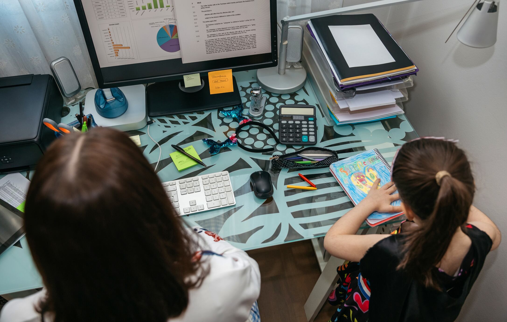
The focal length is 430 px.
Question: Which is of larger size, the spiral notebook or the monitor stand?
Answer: monitor stand

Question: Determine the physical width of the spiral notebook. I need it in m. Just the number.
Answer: 0.14

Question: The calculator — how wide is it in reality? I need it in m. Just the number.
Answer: 0.11

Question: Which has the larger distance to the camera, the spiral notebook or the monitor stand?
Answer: monitor stand

